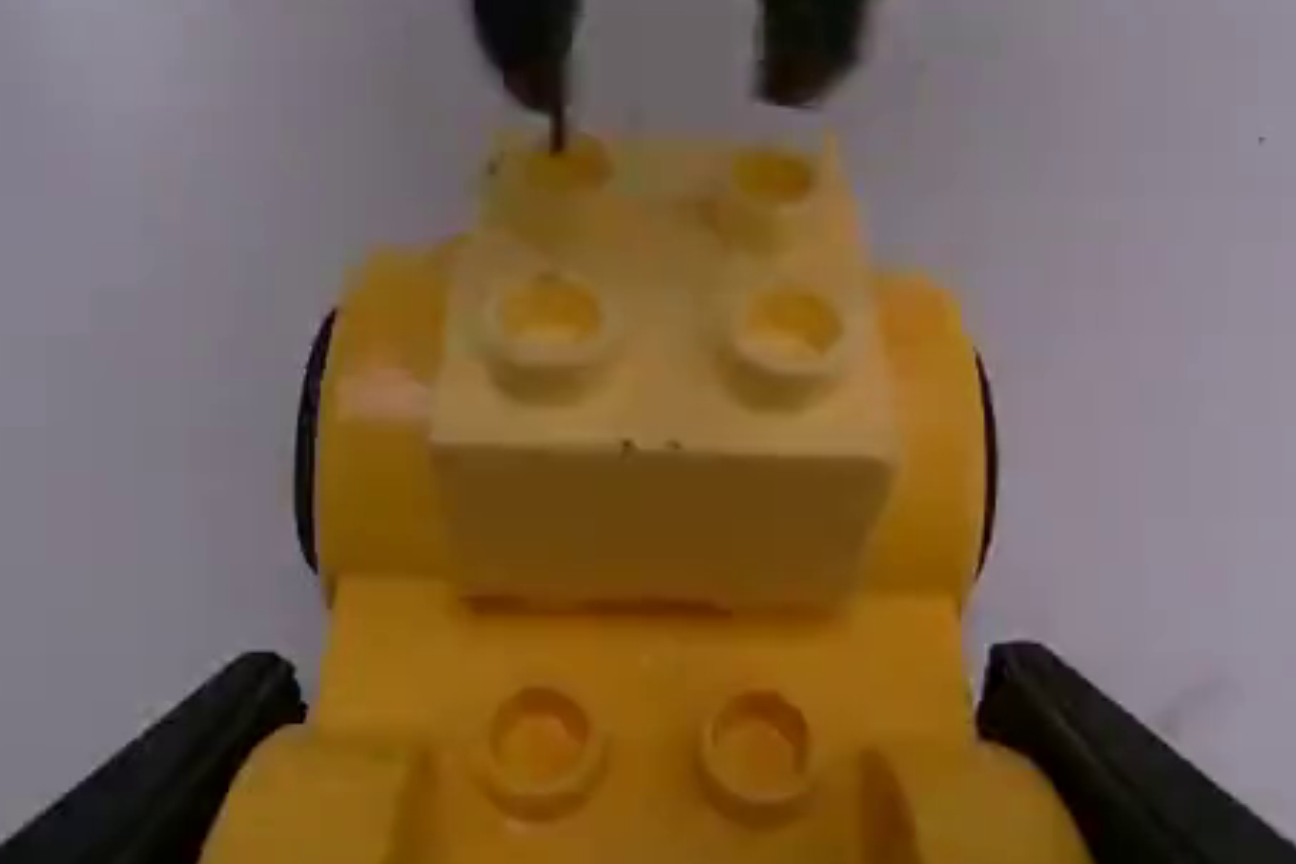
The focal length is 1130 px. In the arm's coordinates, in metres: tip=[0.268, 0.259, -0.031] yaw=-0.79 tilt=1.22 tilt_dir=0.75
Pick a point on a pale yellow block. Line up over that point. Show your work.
Pale yellow block: pixel (665, 516)
Spot straight below the gripper: (652, 713)
Gap right in the picture ≈ -0.001 m
Gap up in the picture ≈ 0.005 m
Picture right, in the arm's axes = (cos(yaw), sin(yaw)) = (cos(-0.79), sin(-0.79)) = (0.704, -0.710)
Picture up, in the arm's axes = (-sin(yaw), cos(yaw)) = (0.710, 0.704)
Move = gap right × picture right + gap up × picture up = -0.001 × (0.704, -0.710) + 0.005 × (0.710, 0.704) = (0.003, 0.004) m
Goal = tip + move = (0.268, 0.259) + (0.003, 0.004) = (0.271, 0.263) m
Distance to move = √(0.003² + 0.004²) = 0.005 m
Lined up before the move (within 0.02 m)? 0.005 < 0.02, so yes
